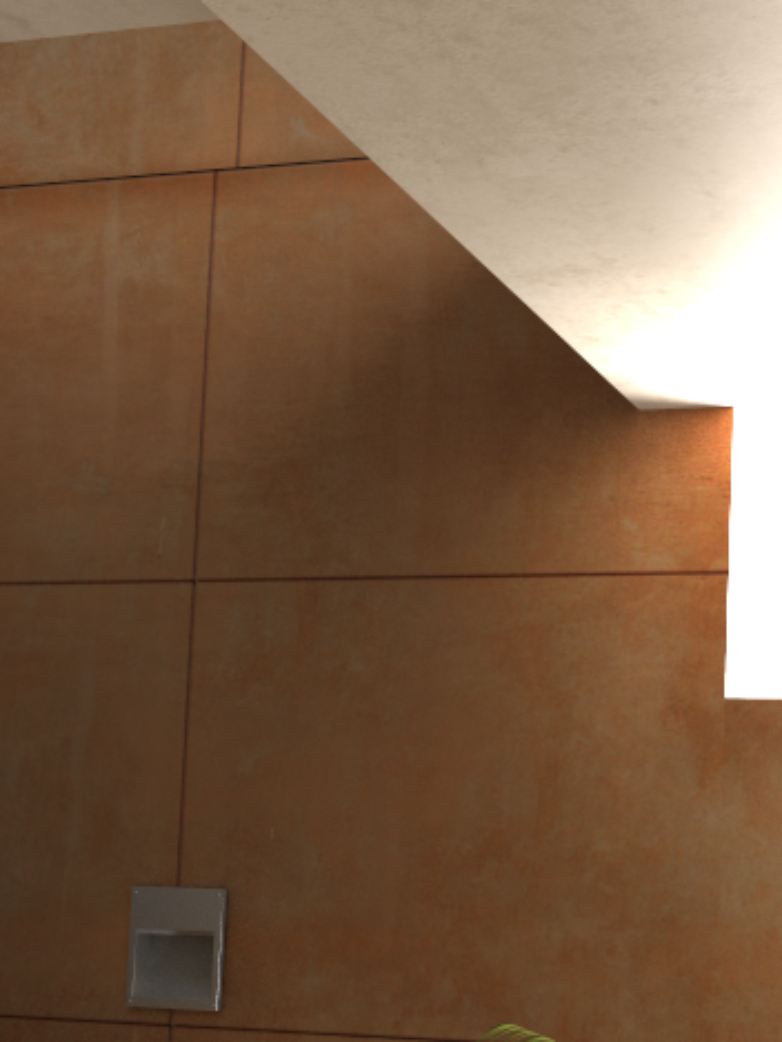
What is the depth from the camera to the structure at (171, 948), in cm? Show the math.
Edge pixels: (177, 887), (177, 1010)
Physical size across the view ≈ 26.8 cm
Size in the image = 1010 - 887 = 123 px
Focal length ≈ 1970 px
Distance = focal length * physical size / size in the image = 1970 * 26.8 / 123 = 429.2 cm
